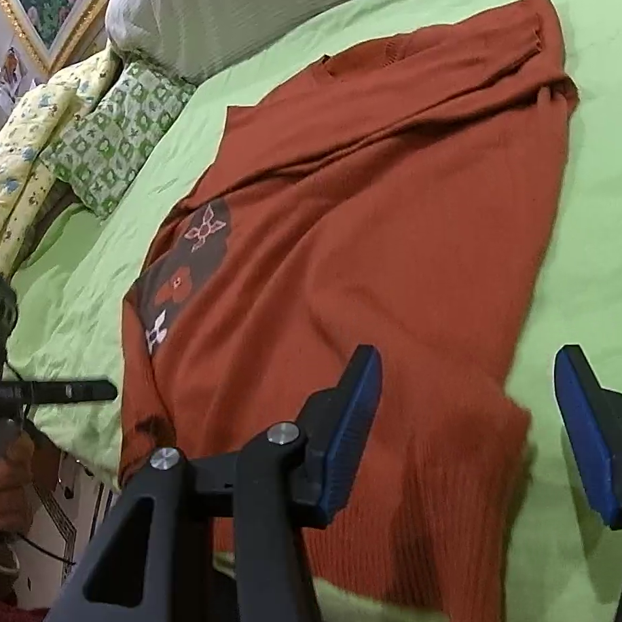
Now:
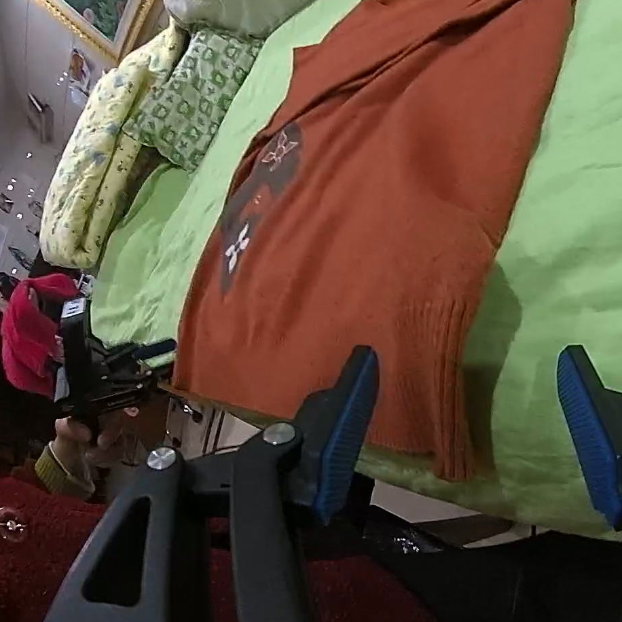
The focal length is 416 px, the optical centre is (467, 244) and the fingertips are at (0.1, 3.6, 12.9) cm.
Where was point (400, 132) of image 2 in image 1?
[353, 243]
